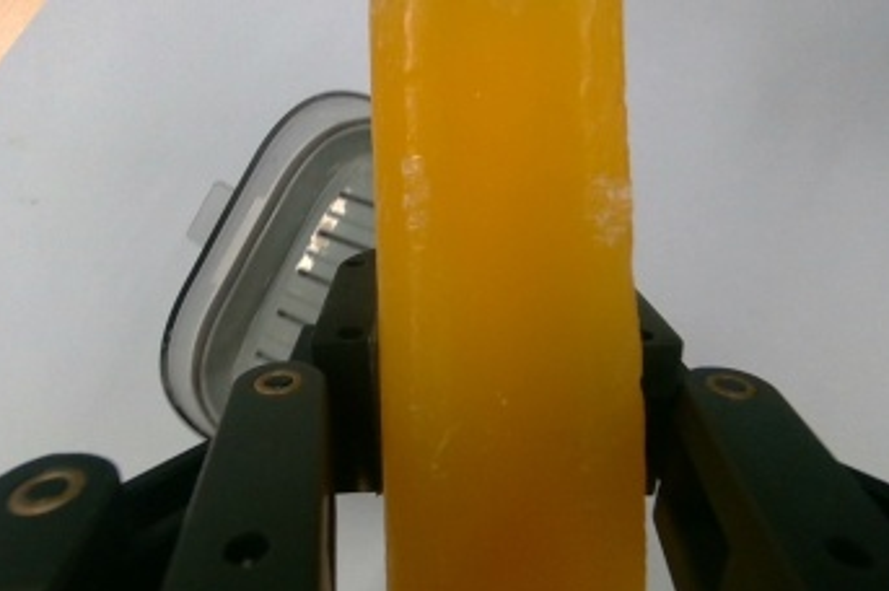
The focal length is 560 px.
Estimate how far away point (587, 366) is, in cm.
7.4
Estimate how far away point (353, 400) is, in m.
0.084
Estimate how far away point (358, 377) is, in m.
0.084
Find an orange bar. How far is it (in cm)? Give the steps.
Position in the image: (514, 426)
Endpoints: (379, 314), (632, 307)
Size in pixels = √((632 − 379)² + (314 − 307)²) = 253 px
True size ≈ 3.4 cm
Depth = focal length × true size / size in pixels = 560 × 3.4 / 253 = 7.5 cm
